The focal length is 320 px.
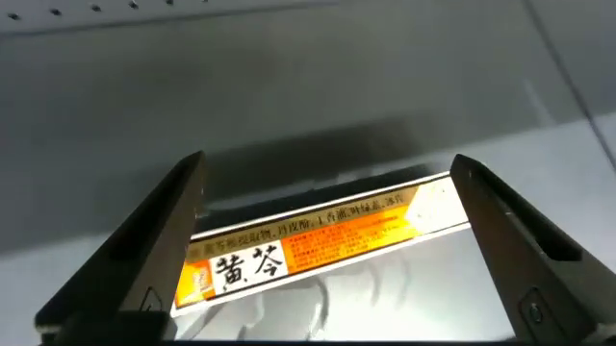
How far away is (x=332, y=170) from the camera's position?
0.218 metres

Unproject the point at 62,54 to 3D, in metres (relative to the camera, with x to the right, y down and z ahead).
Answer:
(-0.165, -0.084, 0.214)

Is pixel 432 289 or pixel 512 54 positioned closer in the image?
pixel 432 289

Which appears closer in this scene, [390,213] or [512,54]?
[390,213]

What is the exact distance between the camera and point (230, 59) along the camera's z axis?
9.12 inches

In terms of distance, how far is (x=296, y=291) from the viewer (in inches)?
7.40

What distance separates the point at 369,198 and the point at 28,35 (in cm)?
25.1

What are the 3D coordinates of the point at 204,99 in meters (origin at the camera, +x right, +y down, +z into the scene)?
(-0.070, -0.054, 0.219)

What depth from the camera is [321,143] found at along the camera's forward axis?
0.727 feet

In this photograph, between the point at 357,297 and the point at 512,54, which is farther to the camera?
the point at 512,54

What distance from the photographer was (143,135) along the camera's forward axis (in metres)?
0.205

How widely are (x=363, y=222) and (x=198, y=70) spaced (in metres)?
0.158

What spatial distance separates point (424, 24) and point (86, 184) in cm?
28.0

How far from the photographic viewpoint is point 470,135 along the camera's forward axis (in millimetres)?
238

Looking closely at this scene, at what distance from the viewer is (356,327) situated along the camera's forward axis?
18.4cm

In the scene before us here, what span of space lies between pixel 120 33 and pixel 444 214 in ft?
0.800

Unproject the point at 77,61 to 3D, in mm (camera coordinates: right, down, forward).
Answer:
(-155, -79, 214)

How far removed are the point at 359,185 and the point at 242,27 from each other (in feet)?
0.490

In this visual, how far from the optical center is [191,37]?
233 mm

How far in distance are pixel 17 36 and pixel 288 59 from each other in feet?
0.598

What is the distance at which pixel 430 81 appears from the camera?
250mm
